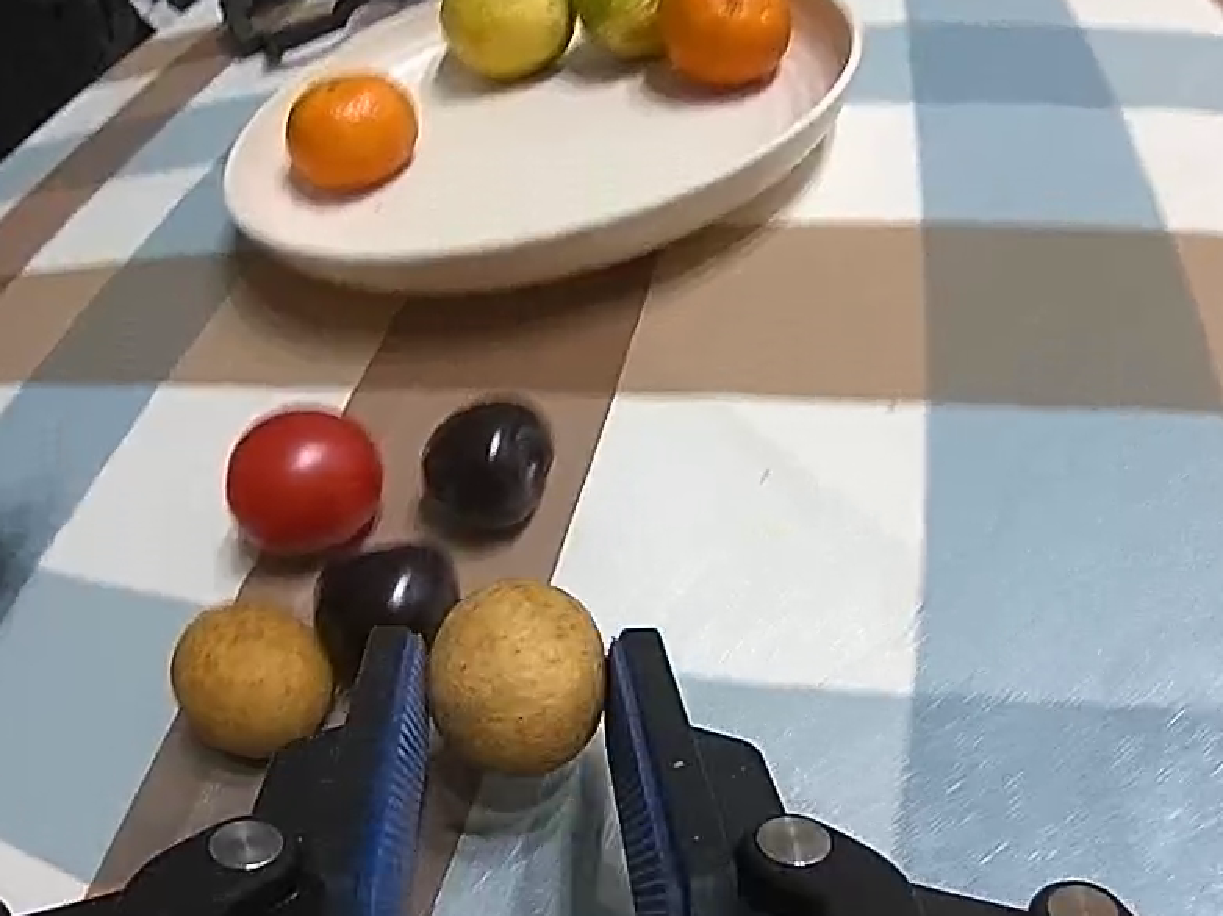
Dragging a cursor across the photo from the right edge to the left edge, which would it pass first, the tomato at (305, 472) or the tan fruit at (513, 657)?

The tan fruit.

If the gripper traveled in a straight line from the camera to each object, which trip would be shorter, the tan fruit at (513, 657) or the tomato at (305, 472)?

The tan fruit.

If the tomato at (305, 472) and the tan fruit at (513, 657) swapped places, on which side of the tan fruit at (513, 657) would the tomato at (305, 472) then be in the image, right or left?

Right.

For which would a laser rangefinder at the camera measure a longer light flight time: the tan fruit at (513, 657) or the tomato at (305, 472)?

The tomato.

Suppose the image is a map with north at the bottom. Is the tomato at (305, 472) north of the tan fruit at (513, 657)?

No.

